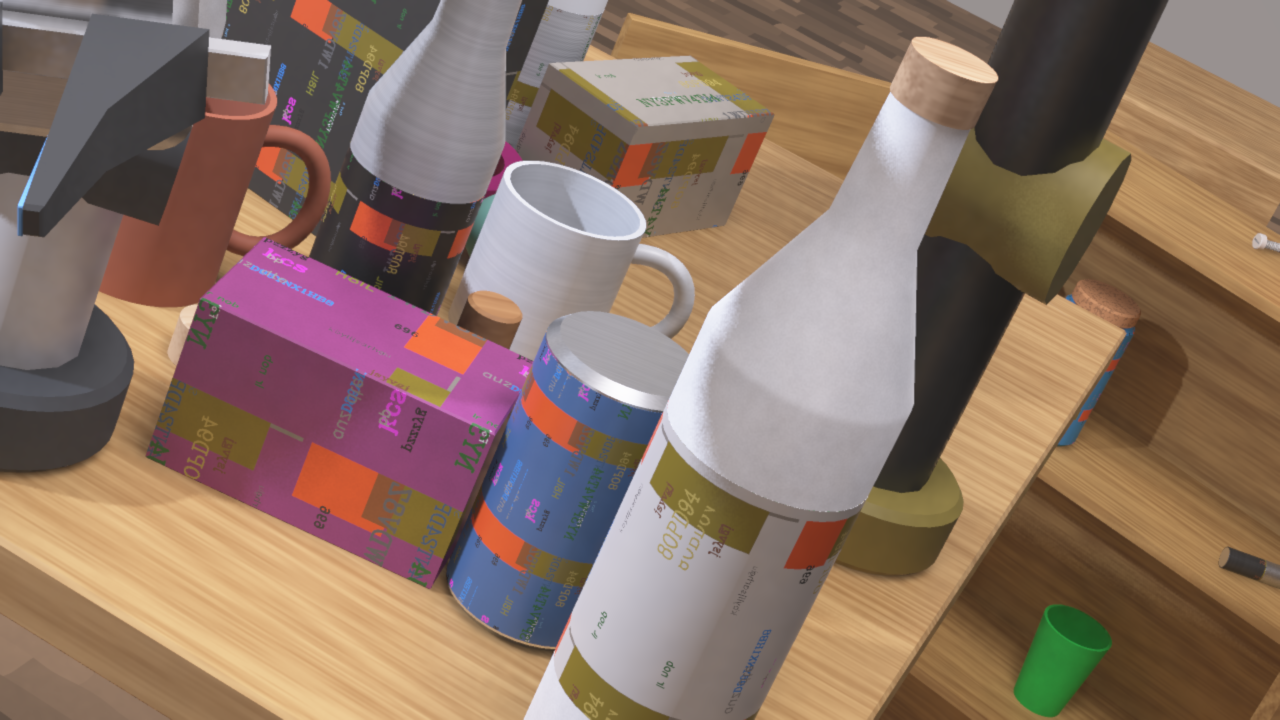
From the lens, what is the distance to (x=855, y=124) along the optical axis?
2236 mm

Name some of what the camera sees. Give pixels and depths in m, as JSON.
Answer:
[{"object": "bottle", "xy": [770, 437], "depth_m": 0.787}, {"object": "mug", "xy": [562, 254], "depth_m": 1.111}]

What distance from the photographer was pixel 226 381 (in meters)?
0.935

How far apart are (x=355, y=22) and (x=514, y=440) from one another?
1.002ft

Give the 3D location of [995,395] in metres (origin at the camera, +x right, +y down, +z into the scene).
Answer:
(0.196, 0.020, 1.332)

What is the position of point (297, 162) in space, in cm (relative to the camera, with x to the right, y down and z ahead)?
(-16.7, -9.6, 117.7)

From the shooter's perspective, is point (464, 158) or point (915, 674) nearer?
point (464, 158)

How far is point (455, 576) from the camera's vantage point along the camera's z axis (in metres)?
0.948

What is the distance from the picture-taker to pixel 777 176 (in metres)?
1.495

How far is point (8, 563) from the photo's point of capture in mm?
876

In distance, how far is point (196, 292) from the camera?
1073 millimetres

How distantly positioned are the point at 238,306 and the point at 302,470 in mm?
69

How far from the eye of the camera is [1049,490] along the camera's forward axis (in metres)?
2.471

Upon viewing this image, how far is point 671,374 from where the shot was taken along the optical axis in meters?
0.914

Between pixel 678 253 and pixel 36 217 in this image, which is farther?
pixel 678 253

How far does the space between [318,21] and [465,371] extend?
0.273 metres

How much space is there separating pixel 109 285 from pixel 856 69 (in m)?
3.908
